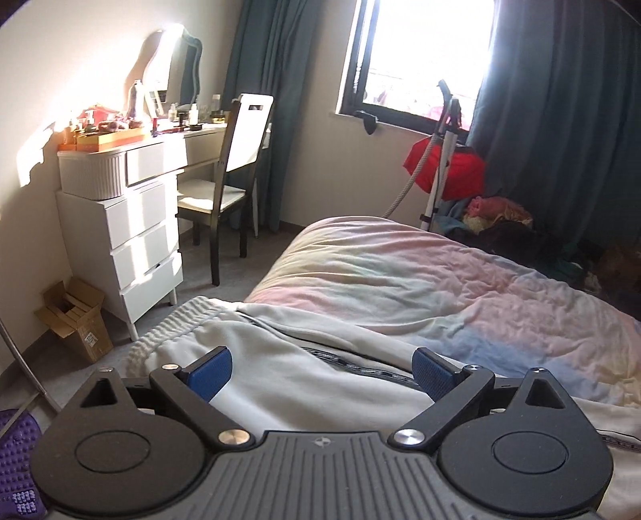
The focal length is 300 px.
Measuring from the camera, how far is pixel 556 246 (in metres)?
1.155

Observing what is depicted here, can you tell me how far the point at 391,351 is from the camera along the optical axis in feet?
1.192

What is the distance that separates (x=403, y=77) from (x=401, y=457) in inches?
78.90

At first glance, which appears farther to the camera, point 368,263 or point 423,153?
point 423,153

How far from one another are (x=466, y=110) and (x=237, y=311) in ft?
5.790

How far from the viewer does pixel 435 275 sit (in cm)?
61.1

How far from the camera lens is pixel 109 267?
2.800 ft

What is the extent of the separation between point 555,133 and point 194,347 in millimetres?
1956

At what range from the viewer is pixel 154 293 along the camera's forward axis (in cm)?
109.8

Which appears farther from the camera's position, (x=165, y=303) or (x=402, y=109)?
(x=402, y=109)

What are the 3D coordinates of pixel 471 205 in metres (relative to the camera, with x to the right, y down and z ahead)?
(0.781, -0.390, 1.411)

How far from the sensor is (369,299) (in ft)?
1.656

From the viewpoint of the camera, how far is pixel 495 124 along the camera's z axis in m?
1.285

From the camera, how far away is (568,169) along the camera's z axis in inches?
49.00

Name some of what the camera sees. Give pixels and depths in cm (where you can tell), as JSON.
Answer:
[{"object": "open cardboard box", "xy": [76, 320], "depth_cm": 83.5}, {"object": "stand", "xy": [445, 172]}, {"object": "pastel bedspread", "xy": [401, 276], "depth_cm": 57.9}, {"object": "chair", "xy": [236, 168]}]

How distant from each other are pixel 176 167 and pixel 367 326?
38.44 inches

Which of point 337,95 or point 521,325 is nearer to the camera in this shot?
point 521,325

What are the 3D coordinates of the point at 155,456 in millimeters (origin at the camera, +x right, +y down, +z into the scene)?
(-36, 38, 48)
